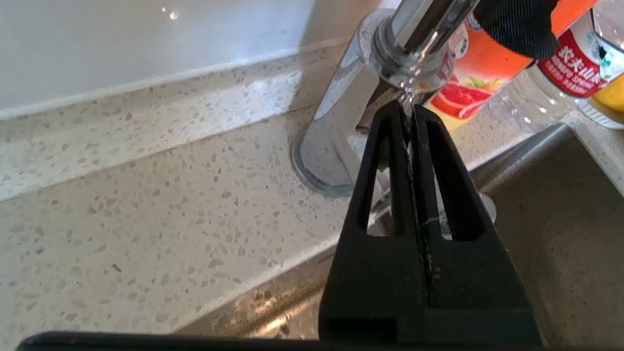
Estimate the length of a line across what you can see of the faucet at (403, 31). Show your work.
Physical size ≈ 4.1 cm
Edge pixels: (370, 12), (452, 61)
Size in the image = √((452 − 370)² + (61 − 12)²) = 96 px
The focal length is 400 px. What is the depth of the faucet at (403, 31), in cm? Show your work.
Distance from the camera = focal length × physical size ÷ size in the image = 400 × 4.1 ÷ 96 = 17.1 cm
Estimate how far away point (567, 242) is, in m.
0.421
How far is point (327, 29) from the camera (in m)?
0.229
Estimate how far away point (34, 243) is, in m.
0.179
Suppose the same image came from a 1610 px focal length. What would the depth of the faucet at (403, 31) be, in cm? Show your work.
Distance from the camera = focal length × physical size ÷ size in the image = 1610 × 4.1 ÷ 96 = 68.8 cm
